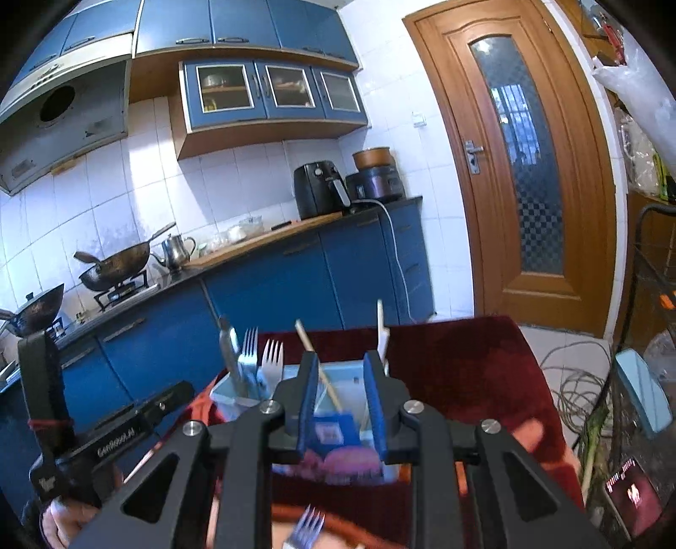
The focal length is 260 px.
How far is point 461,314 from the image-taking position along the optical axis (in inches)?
60.66

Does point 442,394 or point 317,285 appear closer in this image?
point 442,394

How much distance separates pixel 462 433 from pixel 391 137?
1652mm

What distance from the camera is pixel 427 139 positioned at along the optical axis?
121.2cm

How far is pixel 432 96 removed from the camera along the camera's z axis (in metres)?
1.050

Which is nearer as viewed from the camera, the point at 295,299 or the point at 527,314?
the point at 295,299

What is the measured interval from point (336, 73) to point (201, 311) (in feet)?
5.051

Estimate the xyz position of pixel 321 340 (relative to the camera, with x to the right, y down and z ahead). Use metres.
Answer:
(-0.036, 0.100, 0.538)

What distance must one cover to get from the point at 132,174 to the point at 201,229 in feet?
1.596

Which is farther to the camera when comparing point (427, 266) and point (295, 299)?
point (427, 266)

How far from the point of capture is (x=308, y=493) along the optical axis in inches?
8.54

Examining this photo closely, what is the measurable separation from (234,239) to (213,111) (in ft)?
1.927

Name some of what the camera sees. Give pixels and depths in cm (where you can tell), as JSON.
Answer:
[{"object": "chopstick", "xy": [328, 386], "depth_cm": 25.4}, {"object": "holder", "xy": [292, 376]}, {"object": "loose fork", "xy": [306, 528]}]

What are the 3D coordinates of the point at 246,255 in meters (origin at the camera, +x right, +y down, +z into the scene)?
(-0.293, -0.119, 0.786)

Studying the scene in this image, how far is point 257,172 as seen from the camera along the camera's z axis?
128.9 centimetres

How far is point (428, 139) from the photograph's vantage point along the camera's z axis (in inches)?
47.47

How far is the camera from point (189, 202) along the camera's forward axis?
3.491 feet

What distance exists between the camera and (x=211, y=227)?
1157mm
